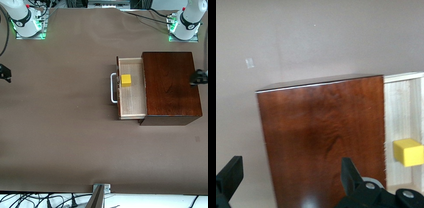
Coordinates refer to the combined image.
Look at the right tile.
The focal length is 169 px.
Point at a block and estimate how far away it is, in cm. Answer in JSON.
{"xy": [408, 152], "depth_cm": 40.4}
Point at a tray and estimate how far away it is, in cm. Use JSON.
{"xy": [404, 108], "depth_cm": 42.8}
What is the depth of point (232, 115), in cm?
56.6
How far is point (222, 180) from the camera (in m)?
0.117
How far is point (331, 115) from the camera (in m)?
0.344
